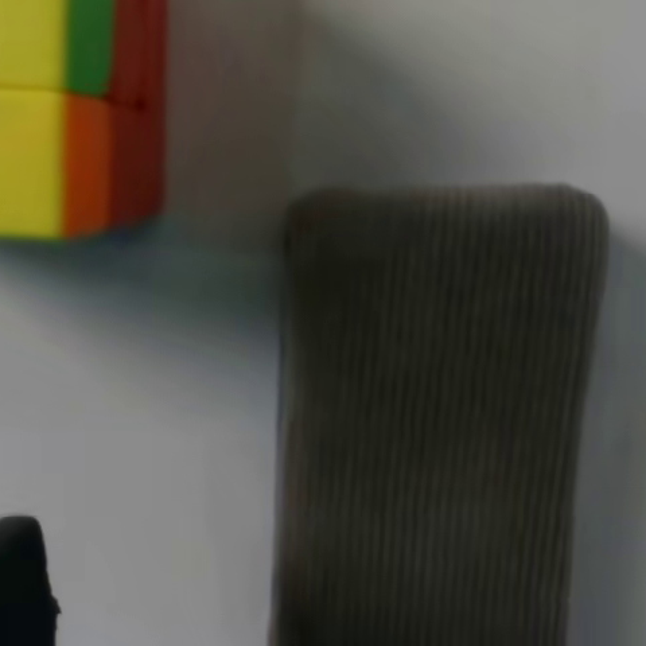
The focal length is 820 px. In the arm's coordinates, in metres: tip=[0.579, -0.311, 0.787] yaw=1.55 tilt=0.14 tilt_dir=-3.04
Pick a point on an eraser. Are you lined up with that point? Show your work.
Eraser: pixel (438, 405)
Spot straight below the gripper: (355, 421)
Offset right in the image ≈ 0.016 m
Offset up in the image ≈ 0.003 m
Image right, in the arm's axes = (cos(yaw), sin(yaw)) = (cos(1.55), sin(1.55)) = (0.021, 1.000)
Image up, in the arm's axes = (-sin(yaw), cos(yaw)) = (-1.000, 0.021)
Move = offset right × image right + offset up × image up = 0.016 × (0.021, 1.000) + 0.003 × (-1.000, 0.021) = (-0.003, 0.016) m
Target = tip + move = (0.579, -0.311) + (-0.003, 0.016) = (0.576, -0.295) m
Length of the move = √((-0.003)² + 0.016²) = 0.016 m
Lined up (within 0.02 m)? 0.016 < 0.02, so yes
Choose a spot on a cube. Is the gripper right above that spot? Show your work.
Cube: pixel (35, 113)
Spot straight below the gripper: (355, 421)
Offset right in the image ≈ -0.044 m
Offset up in the image ≈ 0.058 m
Image right, in the arm's axes = (cos(yaw), sin(yaw)) = (cos(1.55), sin(1.55)) = (0.021, 1.000)
Image up, in the arm's axes = (-sin(yaw), cos(yaw)) = (-1.000, 0.021)
Move = offset right × image right + offset up × image up = -0.044 × (0.021, 1.000) + 0.058 × (-1.000, 0.021) = (-0.059, -0.043) m
Target = tip + move = (0.579, -0.311) + (-0.059, -0.043) = (0.520, -0.354) m
Length of the move = √((-0.059)² + (-0.043)²) = 0.073 m
Lined up (within 0.02 m)? 0.073 ≥ 0.02, so no
